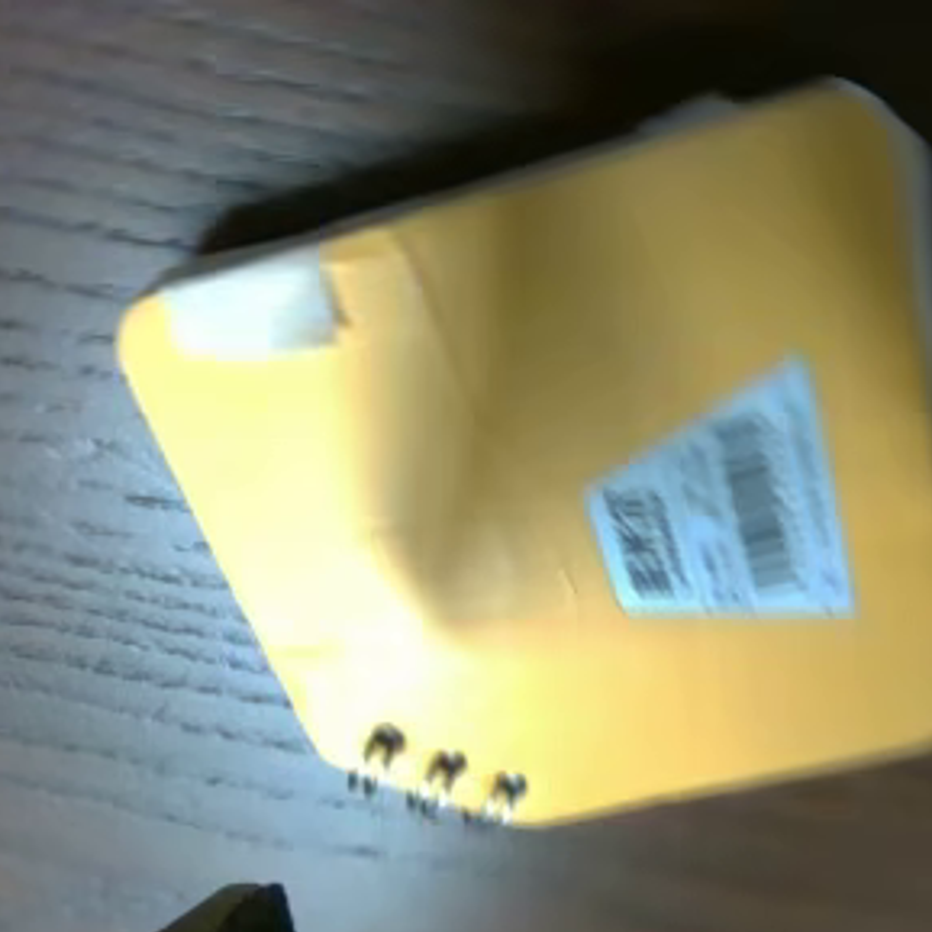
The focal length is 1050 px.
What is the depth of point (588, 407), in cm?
10.4
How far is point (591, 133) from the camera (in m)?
0.108
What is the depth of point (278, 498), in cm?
11.1
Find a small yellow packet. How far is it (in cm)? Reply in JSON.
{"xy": [562, 453], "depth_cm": 10.7}
